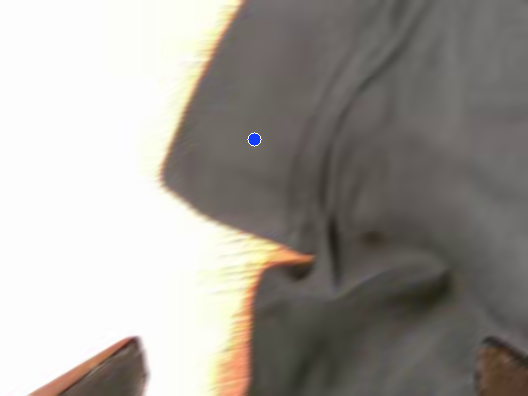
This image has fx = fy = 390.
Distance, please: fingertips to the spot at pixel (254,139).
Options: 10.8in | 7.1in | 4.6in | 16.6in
4.6in
